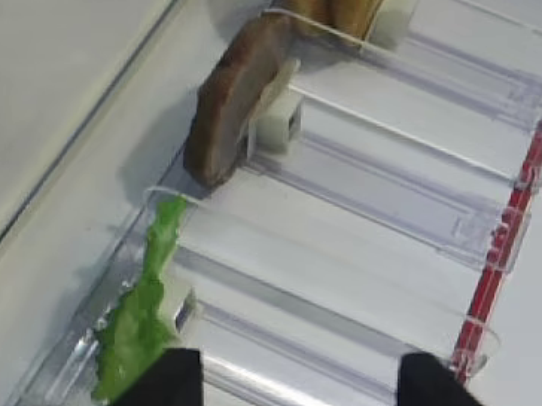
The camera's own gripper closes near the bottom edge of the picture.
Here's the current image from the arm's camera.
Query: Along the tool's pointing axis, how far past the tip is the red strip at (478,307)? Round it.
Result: 23 cm or so.
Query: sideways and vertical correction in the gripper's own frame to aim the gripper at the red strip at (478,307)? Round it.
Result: It's 9 cm to the right and 10 cm down in the gripper's frame.
